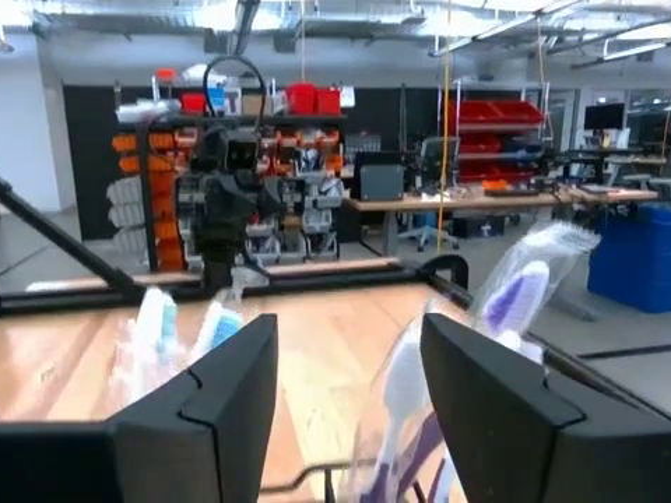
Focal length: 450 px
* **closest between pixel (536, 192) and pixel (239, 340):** Pixel (239, 340)
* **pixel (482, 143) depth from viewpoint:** 5.2 m
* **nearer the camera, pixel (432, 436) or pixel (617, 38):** Pixel (432, 436)
